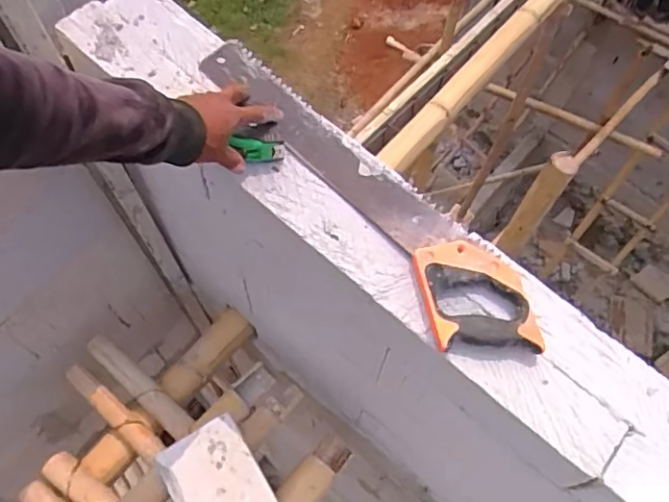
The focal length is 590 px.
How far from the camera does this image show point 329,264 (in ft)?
2.336

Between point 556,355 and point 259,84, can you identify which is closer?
point 556,355

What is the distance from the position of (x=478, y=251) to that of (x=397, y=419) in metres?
0.437

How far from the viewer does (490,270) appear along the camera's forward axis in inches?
26.74

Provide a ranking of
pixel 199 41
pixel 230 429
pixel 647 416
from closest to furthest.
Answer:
pixel 647 416, pixel 199 41, pixel 230 429

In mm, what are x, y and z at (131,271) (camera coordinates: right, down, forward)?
(-464, 47, 1348)

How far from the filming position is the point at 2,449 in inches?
50.30

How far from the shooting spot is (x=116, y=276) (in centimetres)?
130.8

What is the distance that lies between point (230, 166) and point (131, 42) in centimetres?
27.2

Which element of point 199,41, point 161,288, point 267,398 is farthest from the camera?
point 161,288

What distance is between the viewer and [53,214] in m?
0.977

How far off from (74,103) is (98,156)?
6.2 centimetres

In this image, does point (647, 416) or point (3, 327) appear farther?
point (3, 327)

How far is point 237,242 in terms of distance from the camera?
94.5 cm

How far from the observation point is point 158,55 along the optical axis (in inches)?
31.55

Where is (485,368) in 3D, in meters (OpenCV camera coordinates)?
(0.168, 0.131, 0.658)

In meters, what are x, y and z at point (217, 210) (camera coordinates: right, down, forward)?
(-0.176, -0.062, 0.892)

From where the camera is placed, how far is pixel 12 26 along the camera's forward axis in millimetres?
677

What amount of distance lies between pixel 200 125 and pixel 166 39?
30.1 cm

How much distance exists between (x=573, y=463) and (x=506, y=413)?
0.082 metres

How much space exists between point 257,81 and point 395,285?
341mm

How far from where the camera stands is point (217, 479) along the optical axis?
3.291 ft

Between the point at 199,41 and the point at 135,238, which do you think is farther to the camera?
the point at 135,238
